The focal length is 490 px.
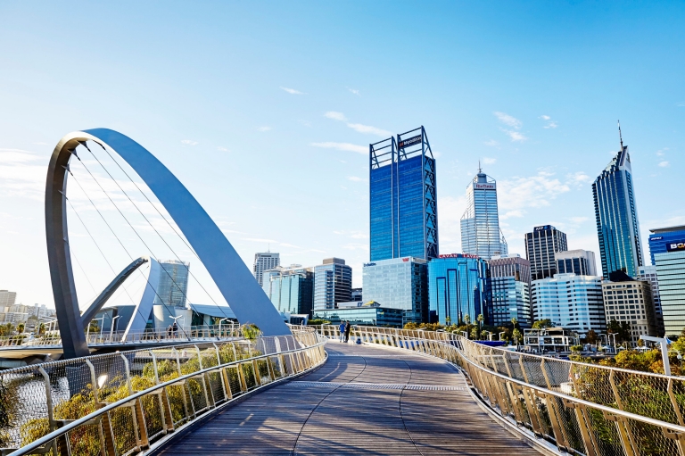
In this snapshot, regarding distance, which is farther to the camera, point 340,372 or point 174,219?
point 174,219

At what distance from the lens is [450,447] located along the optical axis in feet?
21.2

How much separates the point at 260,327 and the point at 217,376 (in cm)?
1274

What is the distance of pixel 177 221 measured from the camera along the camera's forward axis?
909 inches

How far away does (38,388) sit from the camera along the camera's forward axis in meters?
5.24

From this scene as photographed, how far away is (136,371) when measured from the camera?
9133 millimetres

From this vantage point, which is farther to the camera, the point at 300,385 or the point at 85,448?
the point at 300,385

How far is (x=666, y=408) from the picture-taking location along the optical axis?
5.52 m

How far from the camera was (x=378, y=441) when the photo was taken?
673 cm

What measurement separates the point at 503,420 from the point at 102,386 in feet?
19.8

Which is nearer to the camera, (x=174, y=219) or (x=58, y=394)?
(x=58, y=394)

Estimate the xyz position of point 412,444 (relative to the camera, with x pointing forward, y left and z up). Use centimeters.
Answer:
(656, -94, -290)

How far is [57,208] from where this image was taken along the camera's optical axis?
87.1 feet

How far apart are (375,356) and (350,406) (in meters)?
13.7

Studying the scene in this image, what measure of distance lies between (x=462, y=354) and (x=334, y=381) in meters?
4.66

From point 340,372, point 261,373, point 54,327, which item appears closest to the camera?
point 261,373

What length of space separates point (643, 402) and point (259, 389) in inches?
315

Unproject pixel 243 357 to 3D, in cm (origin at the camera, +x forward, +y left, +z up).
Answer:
(1134, 230, -299)

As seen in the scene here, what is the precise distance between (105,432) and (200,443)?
1579 millimetres

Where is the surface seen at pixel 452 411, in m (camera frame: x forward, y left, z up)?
(9.00, -2.02, -3.37)

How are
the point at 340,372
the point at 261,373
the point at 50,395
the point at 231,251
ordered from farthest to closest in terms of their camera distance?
the point at 231,251, the point at 340,372, the point at 261,373, the point at 50,395

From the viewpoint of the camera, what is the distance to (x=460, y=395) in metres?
11.1

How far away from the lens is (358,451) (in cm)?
620
